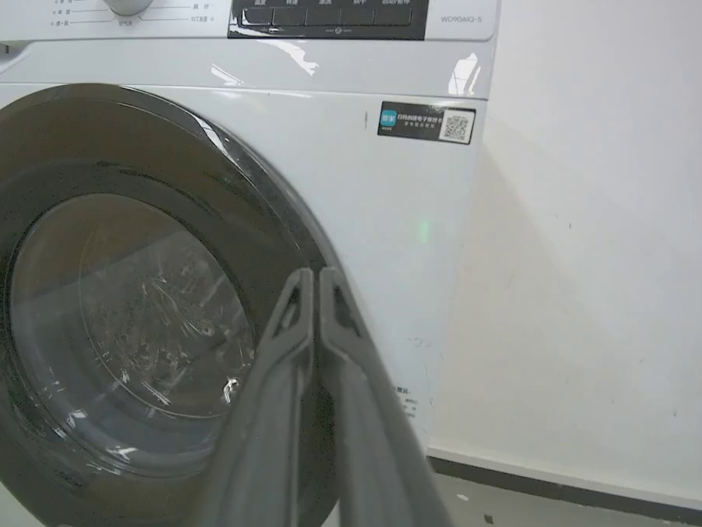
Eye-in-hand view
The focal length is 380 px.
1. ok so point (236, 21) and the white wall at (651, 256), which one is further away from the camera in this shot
The white wall at (651, 256)
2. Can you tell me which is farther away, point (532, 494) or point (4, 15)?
Point (532, 494)
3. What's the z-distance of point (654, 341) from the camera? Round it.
79 cm
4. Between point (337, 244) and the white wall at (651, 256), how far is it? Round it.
72 cm
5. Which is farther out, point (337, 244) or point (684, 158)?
Point (684, 158)
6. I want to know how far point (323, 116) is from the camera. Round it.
29 cm
